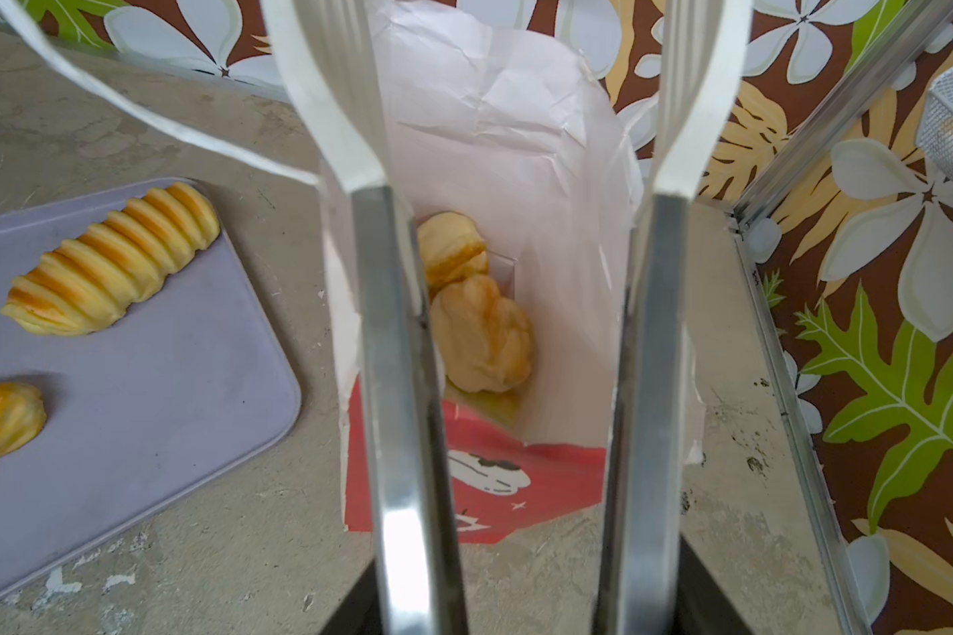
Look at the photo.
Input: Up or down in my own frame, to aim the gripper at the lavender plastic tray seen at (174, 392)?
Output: For pointing at the lavender plastic tray seen at (174, 392), the required vertical shift in the end effector's frame is down.
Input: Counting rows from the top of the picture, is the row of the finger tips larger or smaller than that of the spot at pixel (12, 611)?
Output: The row number is smaller for the finger tips.
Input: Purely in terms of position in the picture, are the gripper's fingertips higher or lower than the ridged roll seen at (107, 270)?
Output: The gripper's fingertips are lower in the picture.
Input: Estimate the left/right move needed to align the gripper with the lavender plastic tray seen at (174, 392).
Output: The side-to-side move that centers the gripper on the lavender plastic tray is 0.270 m to the left.
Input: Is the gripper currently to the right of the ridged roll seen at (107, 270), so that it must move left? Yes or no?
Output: yes
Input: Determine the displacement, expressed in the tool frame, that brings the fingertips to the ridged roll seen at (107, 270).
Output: In the end effector's own frame, reaching the ridged roll seen at (107, 270) takes a move of 0.317 m to the left, 0.054 m down and 0.237 m forward.
